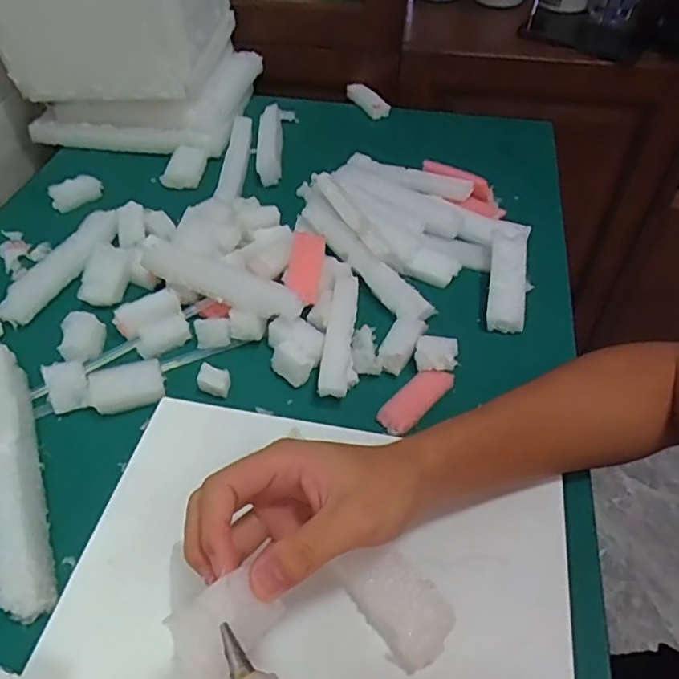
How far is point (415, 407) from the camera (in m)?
0.454
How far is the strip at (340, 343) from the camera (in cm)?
47.3
